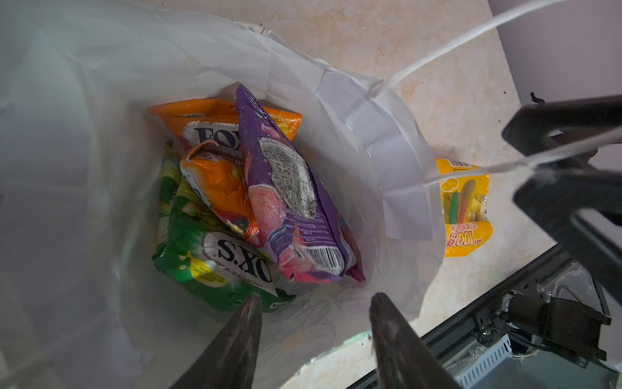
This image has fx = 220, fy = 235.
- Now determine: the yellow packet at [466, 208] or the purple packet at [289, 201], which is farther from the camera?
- The yellow packet is the more distant one.
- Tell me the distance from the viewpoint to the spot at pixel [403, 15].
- Estimated at 47.1 centimeters.
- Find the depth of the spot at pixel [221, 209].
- It's about 15.5 centimeters away.
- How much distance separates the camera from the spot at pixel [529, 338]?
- 41.4 centimeters.
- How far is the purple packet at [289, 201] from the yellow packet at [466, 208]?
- roughly 38.7 centimeters
